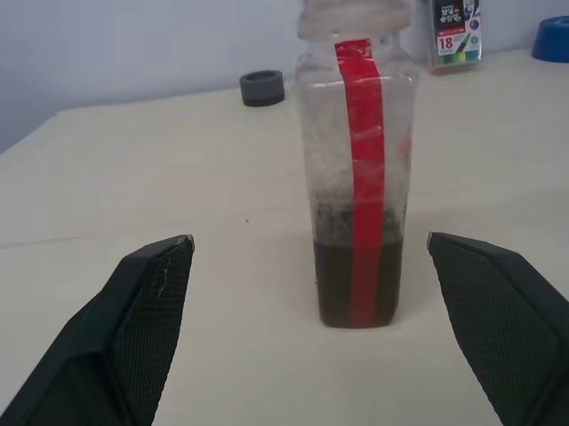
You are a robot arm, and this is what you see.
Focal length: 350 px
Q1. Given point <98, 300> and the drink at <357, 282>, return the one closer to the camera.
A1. Point <98, 300>

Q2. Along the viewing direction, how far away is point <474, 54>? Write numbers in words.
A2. Fifty-one centimetres

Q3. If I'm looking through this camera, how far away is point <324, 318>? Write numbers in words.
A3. Eighteen centimetres

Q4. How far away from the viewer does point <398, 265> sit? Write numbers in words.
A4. Sixteen centimetres

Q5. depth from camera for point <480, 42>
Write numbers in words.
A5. Fifty centimetres

